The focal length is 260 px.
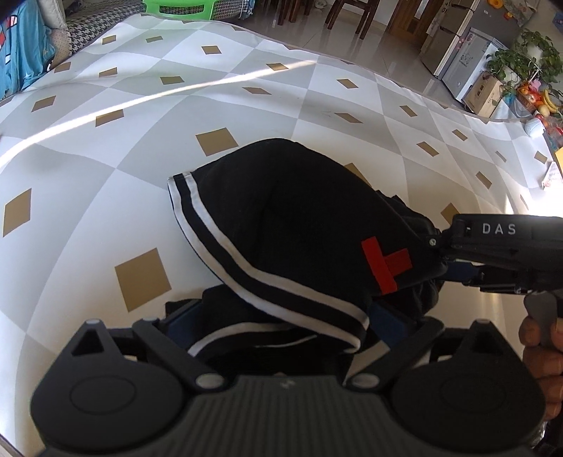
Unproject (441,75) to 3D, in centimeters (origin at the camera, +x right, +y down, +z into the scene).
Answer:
(154.4, -167.9, 189.5)

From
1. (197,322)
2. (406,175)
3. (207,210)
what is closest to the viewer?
(197,322)

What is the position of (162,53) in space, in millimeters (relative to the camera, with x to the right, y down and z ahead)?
(-290, -439, 439)

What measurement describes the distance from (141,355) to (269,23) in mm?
2375

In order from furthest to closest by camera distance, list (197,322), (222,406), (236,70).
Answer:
1. (236,70)
2. (197,322)
3. (222,406)

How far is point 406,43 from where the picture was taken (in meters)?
2.80

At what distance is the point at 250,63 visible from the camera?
0.51m

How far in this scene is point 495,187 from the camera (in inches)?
17.38

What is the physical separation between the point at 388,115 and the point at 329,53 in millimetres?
1372

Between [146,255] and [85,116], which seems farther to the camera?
[85,116]

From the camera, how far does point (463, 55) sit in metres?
1.49

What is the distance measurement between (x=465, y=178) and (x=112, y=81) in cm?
69.1

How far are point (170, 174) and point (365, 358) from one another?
0.847 feet

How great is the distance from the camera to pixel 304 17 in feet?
6.60

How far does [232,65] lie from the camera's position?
19.17 inches

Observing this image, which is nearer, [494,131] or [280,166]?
[280,166]

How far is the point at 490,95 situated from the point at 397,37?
2692mm

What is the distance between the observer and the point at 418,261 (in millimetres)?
157

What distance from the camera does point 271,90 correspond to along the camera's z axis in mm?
431

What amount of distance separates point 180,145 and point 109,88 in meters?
0.25

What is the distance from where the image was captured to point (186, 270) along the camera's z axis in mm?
208

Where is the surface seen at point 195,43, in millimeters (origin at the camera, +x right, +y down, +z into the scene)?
(-227, -493, 483)

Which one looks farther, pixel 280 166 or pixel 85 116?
pixel 85 116
